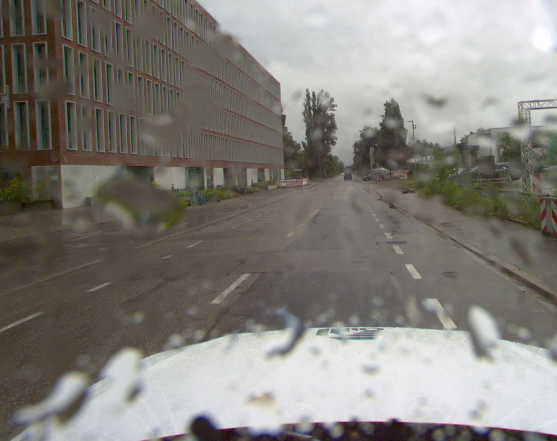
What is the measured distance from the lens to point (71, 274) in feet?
30.1

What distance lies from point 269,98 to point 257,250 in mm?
71787

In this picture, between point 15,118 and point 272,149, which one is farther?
point 272,149

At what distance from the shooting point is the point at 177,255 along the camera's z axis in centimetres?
1010

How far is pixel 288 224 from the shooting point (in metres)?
14.7

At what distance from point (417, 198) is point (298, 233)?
15.5 meters

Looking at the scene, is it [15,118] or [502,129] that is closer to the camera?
[15,118]

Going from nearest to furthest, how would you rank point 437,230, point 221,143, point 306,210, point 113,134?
point 437,230, point 306,210, point 113,134, point 221,143

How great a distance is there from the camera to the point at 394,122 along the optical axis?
224 feet

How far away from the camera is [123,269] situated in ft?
29.5

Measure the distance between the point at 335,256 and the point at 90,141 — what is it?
83.6ft

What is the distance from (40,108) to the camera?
1054 inches

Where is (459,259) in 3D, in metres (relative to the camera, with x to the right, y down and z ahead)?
(3.35, 0.72, 7.29)

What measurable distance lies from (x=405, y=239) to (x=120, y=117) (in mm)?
28481

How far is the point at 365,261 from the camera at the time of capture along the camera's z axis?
7.35 metres

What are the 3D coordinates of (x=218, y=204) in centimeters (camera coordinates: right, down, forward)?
(-413, -127, 3127)

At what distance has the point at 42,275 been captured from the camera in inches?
354

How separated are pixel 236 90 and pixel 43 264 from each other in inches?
2043

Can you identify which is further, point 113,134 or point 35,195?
point 113,134

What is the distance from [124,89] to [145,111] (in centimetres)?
318

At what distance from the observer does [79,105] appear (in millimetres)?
28033

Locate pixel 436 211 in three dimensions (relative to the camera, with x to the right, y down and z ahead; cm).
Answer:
(634, -32, 1578)

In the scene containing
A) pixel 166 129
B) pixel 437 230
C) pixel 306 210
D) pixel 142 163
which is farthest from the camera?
pixel 166 129
